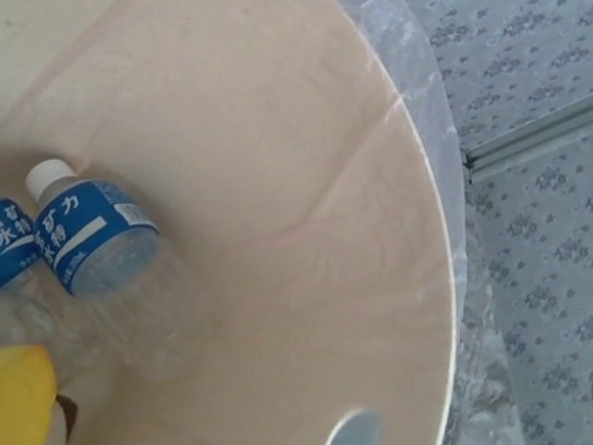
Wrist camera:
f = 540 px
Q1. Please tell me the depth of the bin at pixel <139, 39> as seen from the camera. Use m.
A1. 0.279 metres

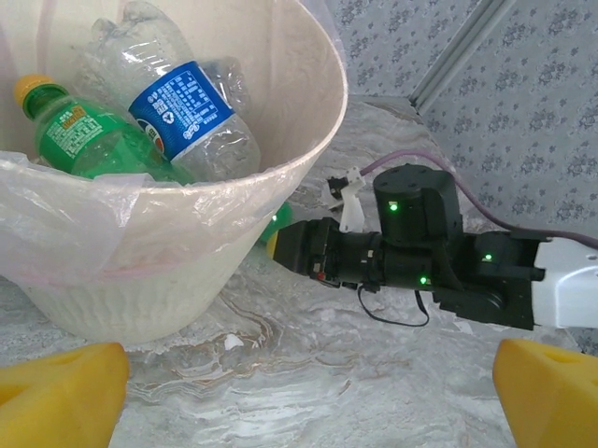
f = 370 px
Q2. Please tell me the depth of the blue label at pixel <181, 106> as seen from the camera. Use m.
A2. 0.223 metres

